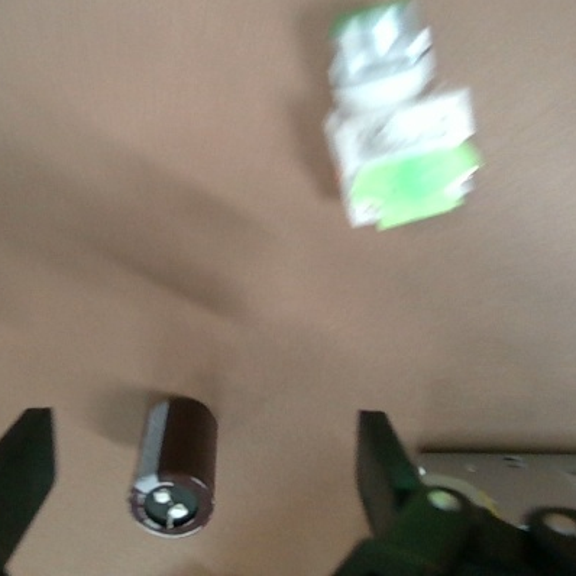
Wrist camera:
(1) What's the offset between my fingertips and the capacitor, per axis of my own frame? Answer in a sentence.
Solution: Using the gripper's own axes, the move from the fingertips to the capacitor is 1.2 centimeters left, 2.0 centimeters down and 2.5 centimeters forward.
